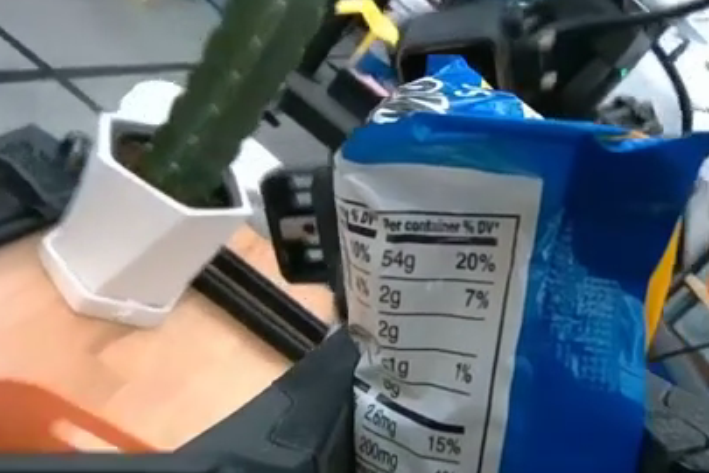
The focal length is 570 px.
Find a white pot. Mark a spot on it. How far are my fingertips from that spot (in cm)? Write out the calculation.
Where the fingertips would meet: pixel (454, 348), depth ≈ 11.0 cm
White pot: pixel (130, 244), depth ≈ 45.4 cm
Ahead = object depth - fingertip depth = 45.4 - 11.0 = 34.4 cm
Right of the fingertips ≈ -22.8 cm
Down from the fingertips ≈ -2.3 cm
Total distance = √(ahead² + right² + down²) = √(34.4² + (-22.8)² + (-2.3)²) = 41.3 cm
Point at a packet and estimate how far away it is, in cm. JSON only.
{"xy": [512, 211], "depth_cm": 6.5}
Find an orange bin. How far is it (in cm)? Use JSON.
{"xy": [2, 417], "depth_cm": 31.2}
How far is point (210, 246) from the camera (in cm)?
49.4
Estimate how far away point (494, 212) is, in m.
0.066
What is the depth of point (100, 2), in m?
3.422
